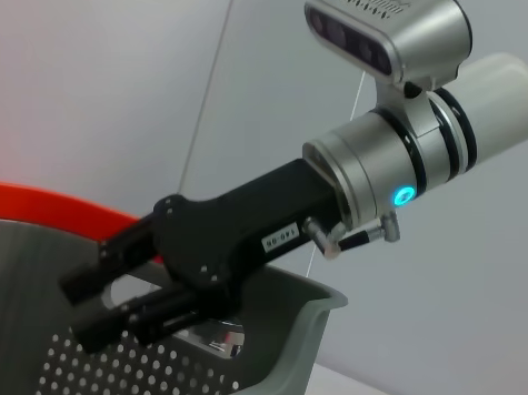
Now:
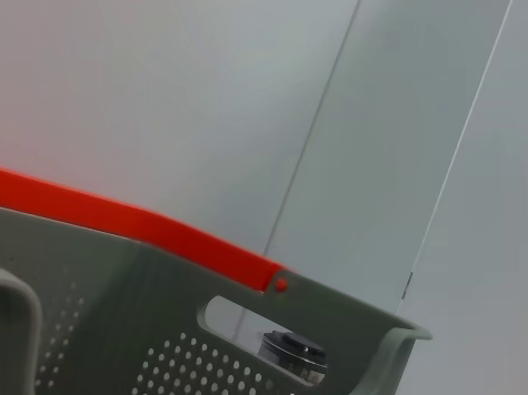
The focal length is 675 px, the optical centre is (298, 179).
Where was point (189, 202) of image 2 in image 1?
[82, 172]
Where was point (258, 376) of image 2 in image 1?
[172, 353]
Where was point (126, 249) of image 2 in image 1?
[14, 232]
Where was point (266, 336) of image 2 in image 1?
hidden
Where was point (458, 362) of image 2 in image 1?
[373, 296]
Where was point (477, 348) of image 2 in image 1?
[391, 282]
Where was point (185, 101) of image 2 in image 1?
[64, 63]
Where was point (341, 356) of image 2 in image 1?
[257, 326]
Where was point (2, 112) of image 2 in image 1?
out of view
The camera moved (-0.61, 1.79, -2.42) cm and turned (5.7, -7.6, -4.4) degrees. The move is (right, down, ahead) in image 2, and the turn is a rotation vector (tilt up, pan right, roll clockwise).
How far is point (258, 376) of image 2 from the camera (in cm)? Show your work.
Same point in image 1: (172, 353)
Lens distortion: small
Corrected for the turn = (172, 353) rotated by (-5.7, 7.6, 4.4) degrees = (245, 416)
Parallax in y = 416 - 376 = 40 px
Pixels from centre = 416 - 179 = 237 px
Depth = (focal length * move down - pixels from centre * move ahead) / parallax = (675 * 1.79 - 237 * (-2.42)) / 40 = (1208.25 - (-573.54)) / 40 = 1781.79 / 40 = 44.5 cm
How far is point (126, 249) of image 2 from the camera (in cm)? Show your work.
Same point in image 1: (14, 232)
Lens distortion: small
Corrected for the turn = (14, 232) rotated by (-5.7, 7.6, 4.4) degrees = (106, 278)
Parallax in y = 278 - 249 = 29 px
Pixels from centre = 278 - 179 = 99 px
Depth = (focal length * move down - pixels from centre * move ahead) / parallax = (675 * 1.79 - 99 * (-2.42)) / 29 = (1208.25 - (-239.58)) / 29 = 1447.83 / 29 = 49.9 cm
